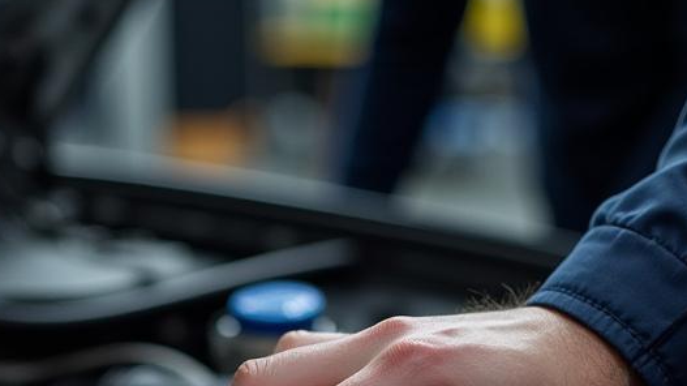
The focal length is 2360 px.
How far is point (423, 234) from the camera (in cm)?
152.2
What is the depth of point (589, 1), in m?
1.713
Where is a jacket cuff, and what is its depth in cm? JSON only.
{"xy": [652, 334], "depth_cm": 105.0}
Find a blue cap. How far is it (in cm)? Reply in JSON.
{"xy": [277, 307], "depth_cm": 130.9}
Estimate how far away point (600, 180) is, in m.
1.805
